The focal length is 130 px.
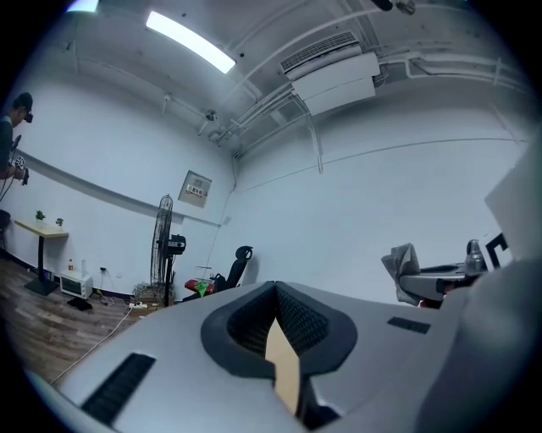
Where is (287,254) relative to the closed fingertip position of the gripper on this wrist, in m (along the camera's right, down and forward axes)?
(0.148, 0.331, 1.191)

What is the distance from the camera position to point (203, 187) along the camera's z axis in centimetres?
203.7

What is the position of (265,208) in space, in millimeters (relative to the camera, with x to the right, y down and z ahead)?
(-94, -119, 1705)

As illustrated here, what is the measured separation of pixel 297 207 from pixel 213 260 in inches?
67.53

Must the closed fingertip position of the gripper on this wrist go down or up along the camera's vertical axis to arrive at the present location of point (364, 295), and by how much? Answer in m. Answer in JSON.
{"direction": "down", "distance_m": 0.530}

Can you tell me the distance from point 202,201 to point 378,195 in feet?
7.725

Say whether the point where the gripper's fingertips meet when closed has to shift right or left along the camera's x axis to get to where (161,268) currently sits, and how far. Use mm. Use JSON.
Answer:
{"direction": "left", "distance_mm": 859}

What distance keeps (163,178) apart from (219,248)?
1.463 meters

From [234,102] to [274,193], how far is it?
5.304 feet

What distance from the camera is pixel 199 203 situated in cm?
197.2

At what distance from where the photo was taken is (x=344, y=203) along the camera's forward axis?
1.070 metres

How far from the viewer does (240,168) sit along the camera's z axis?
2.505 meters

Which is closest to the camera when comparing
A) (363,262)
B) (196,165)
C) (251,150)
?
(363,262)

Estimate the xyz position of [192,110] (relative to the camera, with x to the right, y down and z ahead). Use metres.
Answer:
(-1.235, -1.662, 1.449)

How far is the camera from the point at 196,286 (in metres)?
1.023

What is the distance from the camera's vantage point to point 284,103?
1.455 meters

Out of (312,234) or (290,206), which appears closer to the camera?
(312,234)

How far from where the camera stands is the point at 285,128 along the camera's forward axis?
1858 mm

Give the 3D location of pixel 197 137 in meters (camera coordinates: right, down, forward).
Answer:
(-1.364, -1.465, 1.929)

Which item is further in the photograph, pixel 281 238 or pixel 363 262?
pixel 281 238

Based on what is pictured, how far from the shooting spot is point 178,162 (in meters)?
1.712

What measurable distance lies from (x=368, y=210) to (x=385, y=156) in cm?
57.1

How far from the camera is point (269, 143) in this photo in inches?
83.75

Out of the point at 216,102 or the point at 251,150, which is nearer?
the point at 216,102

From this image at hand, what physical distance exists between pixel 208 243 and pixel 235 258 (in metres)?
0.579

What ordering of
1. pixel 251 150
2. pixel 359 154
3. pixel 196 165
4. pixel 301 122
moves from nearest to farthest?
pixel 359 154, pixel 301 122, pixel 196 165, pixel 251 150

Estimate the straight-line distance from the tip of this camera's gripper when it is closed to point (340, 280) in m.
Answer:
1.061
